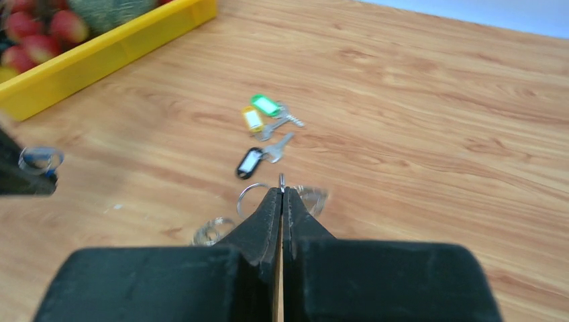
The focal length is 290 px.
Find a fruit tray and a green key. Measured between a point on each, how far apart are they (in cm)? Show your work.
Fruit tray: pixel (30, 92), depth ≈ 36.6 cm
Green key: pixel (262, 102), depth ≈ 40.8 cm
Gap across the image ≈ 29.5 cm
Depth gap = 40.8 - 36.6 = 4.2 cm
Straight-line distance = √(gap across the image² + depth gap²) = √(29.5² + 4.2²) = 29.8 cm
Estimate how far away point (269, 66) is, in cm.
45.2
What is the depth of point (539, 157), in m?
0.38
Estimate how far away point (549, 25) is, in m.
0.51
